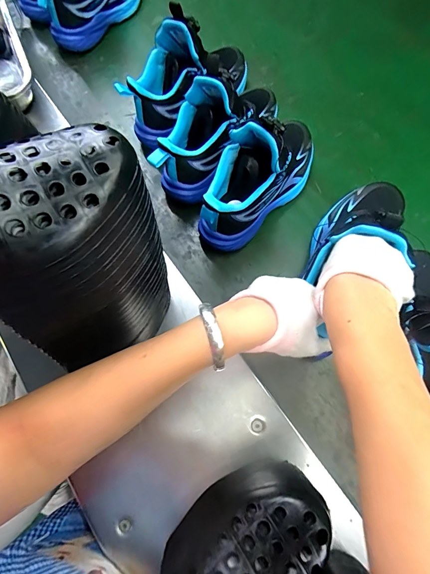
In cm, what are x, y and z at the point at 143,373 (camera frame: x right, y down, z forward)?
(-5.9, 7.1, 27.1)

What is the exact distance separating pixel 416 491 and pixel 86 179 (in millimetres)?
261

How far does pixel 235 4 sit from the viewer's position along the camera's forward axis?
25.21 inches

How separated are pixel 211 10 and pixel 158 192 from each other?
0.425 metres

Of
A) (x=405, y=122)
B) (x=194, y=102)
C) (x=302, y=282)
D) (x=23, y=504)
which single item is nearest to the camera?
(x=23, y=504)

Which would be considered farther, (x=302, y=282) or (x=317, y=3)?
(x=317, y=3)

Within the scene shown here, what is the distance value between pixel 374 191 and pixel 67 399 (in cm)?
42.5

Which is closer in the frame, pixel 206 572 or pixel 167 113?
pixel 206 572

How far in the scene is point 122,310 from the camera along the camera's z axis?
306 mm

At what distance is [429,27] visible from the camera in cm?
60.5

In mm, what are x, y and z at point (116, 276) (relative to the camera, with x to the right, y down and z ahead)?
(-82, -9, 275)

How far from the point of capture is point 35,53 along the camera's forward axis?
2.128ft

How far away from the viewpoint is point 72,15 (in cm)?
58.5

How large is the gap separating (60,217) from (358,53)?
2.124 ft

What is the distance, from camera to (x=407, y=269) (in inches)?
11.61

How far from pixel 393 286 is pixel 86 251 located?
0.827ft

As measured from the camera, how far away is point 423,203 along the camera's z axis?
1.601ft

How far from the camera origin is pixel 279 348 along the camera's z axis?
29.6 cm

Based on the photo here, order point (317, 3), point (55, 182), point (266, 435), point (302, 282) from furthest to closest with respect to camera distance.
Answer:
point (317, 3) → point (266, 435) → point (302, 282) → point (55, 182)

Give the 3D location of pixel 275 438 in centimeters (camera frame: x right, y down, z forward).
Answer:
(6.7, 17.0, 36.7)

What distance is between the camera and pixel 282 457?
0.360m

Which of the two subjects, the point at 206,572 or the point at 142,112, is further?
the point at 142,112

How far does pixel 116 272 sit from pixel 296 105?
47.1cm
